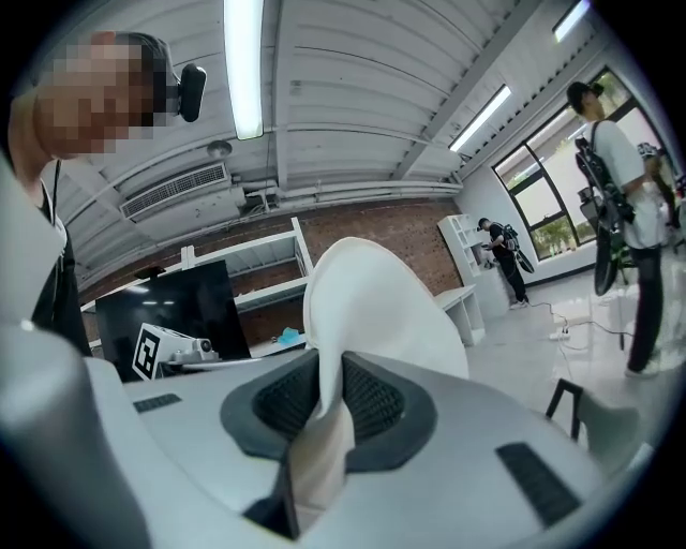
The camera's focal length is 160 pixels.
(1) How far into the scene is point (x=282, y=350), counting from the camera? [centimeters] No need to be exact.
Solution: About 106 centimeters from the camera.
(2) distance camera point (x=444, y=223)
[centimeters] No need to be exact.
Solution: 243 centimeters, roughly.
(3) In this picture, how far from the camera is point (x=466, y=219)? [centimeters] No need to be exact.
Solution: 251 centimeters.
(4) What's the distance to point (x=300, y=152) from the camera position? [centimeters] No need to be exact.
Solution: It's 155 centimeters away.
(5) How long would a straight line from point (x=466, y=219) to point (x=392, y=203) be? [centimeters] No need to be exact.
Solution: About 157 centimeters, straight-line.
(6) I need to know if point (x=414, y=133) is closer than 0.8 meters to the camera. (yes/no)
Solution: no
